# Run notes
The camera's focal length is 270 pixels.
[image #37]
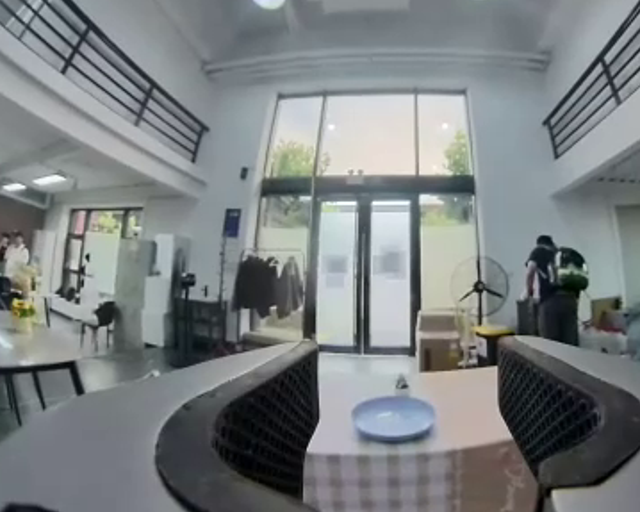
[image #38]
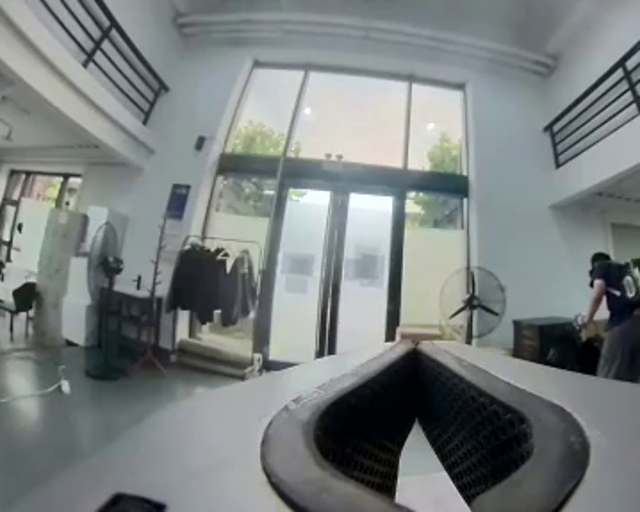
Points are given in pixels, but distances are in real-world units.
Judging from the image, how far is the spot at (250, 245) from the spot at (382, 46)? 3.53 m
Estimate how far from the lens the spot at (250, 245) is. 3.32 m
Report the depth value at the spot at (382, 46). 3.41 m
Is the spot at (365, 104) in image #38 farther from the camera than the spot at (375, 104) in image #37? no
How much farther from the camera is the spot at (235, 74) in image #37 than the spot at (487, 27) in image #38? 1.62 m
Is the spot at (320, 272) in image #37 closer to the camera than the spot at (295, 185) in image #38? no
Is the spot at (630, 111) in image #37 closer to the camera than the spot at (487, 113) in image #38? yes
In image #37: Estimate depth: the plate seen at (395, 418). 0.77 m
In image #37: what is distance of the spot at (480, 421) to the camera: 0.64 m
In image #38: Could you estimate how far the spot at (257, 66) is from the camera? 4.02 m
